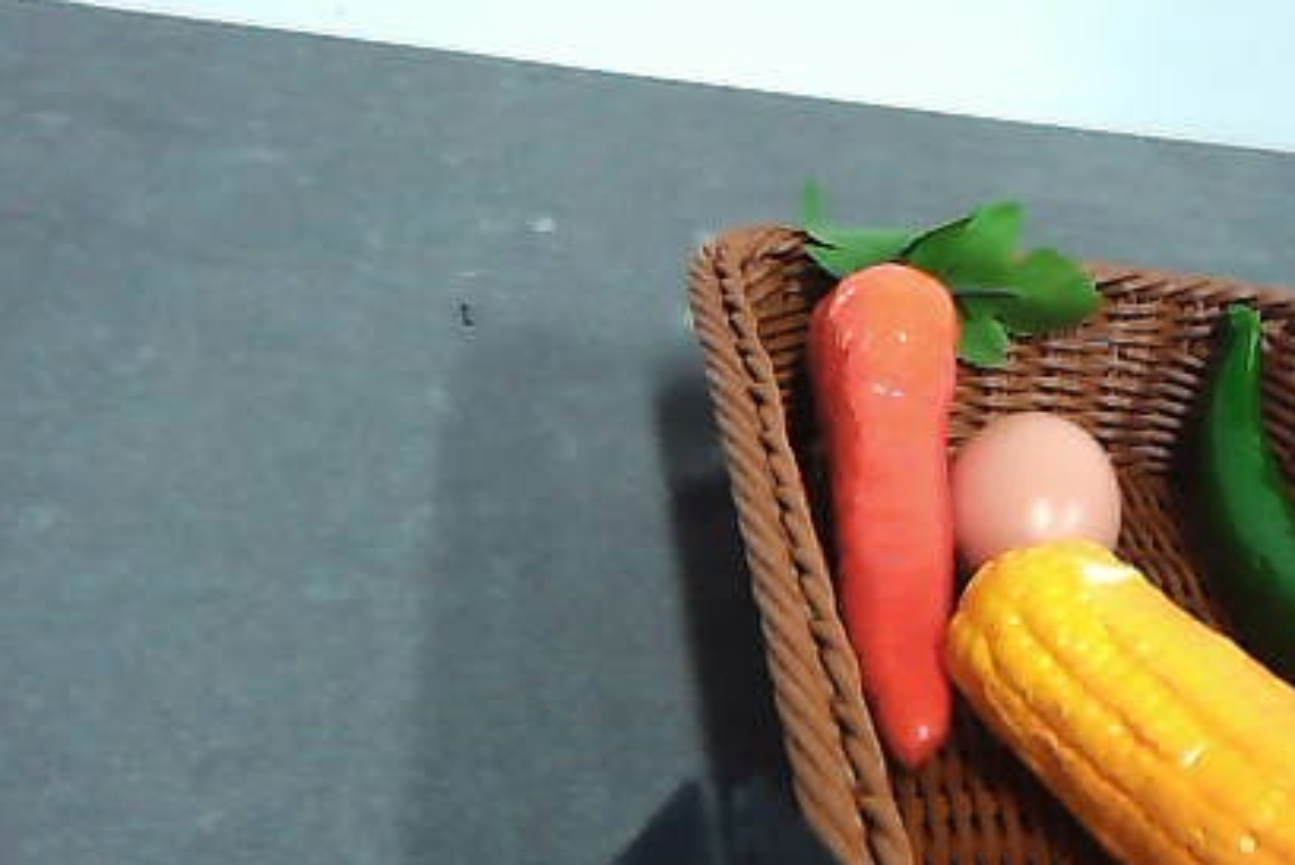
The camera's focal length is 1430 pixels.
[request] If a marble started at the red-orange carrot and rolled straight toward the right edge of the photo, would it cross the photo's centre line?
[reply] no
[request] Suppose the red-orange carrot gets bumped leftward in the photo. Does that move it toward the centre?
[reply] yes
